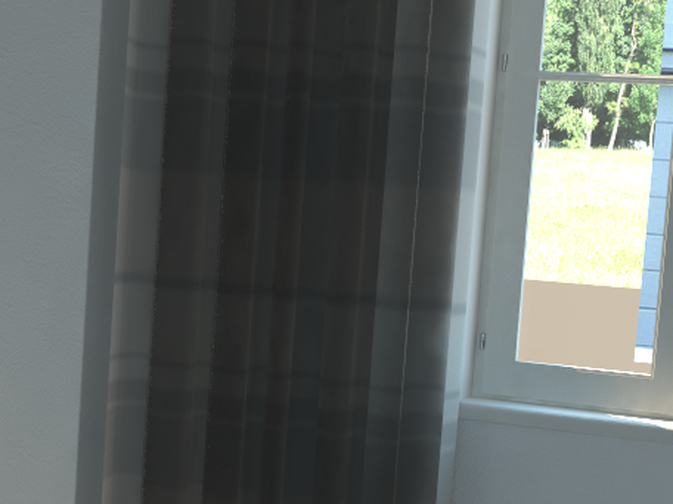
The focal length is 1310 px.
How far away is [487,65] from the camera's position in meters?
2.69

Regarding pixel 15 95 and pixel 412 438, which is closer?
pixel 412 438

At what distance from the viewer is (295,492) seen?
2.77 meters

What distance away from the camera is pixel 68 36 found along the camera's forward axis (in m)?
2.89

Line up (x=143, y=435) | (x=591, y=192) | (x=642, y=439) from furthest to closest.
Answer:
1. (x=143, y=435)
2. (x=591, y=192)
3. (x=642, y=439)

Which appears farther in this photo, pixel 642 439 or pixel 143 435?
pixel 143 435

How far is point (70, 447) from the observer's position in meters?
2.88

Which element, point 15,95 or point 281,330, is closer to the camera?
point 281,330

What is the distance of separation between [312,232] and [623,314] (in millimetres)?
670

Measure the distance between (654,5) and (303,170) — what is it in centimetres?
78

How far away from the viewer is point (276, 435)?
268 centimetres

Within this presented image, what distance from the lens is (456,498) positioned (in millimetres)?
2661

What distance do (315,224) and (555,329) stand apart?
1.80 ft

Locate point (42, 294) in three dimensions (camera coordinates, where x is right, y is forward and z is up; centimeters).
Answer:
(-64, 291, -9)

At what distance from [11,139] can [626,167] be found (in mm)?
1329

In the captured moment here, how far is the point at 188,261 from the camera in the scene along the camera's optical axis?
2756mm

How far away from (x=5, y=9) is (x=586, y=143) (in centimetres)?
129

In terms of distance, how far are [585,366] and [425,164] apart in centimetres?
53

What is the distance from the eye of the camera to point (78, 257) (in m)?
2.87

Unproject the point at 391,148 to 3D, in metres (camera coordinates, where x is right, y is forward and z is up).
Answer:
(0.11, 2.59, 0.20)

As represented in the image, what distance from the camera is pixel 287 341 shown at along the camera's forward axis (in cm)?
268

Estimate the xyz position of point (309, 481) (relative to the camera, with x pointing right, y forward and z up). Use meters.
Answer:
(-0.06, 2.78, -0.49)

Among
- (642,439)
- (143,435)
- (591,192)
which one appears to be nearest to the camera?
(642,439)
